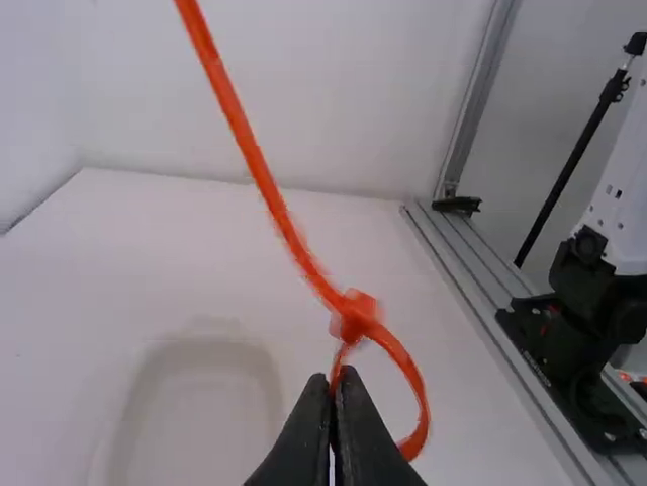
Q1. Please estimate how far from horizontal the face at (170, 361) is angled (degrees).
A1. 66°

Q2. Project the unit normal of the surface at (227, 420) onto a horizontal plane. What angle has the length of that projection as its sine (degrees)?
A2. 1°

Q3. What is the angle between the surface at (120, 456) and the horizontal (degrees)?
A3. 74°

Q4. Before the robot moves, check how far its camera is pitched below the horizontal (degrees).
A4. 28°

